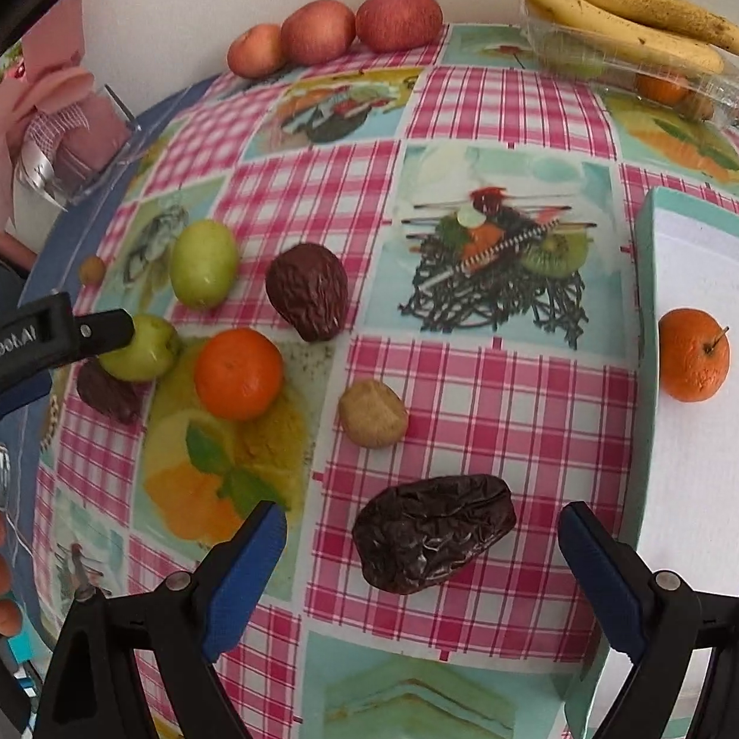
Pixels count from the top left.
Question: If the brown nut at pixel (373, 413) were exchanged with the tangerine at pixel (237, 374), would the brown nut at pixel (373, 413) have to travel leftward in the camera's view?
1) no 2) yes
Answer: 2) yes

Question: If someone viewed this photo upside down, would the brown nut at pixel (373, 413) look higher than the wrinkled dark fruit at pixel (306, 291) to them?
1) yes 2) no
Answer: 1) yes

